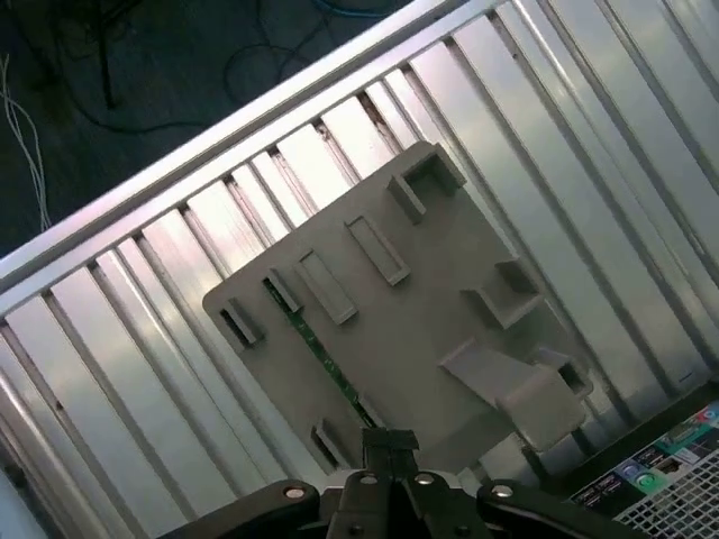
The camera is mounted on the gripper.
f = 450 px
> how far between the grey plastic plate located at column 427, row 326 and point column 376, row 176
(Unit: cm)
11.6 cm
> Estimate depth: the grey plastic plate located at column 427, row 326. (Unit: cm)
32.7 cm
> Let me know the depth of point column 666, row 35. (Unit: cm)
34.1 cm
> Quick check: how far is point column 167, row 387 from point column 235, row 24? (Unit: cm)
109.9 cm
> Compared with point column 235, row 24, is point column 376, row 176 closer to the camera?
yep
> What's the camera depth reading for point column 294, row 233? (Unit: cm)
32.7 cm
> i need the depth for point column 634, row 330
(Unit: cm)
34.0 cm
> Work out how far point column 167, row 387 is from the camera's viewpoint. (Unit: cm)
33.1 cm
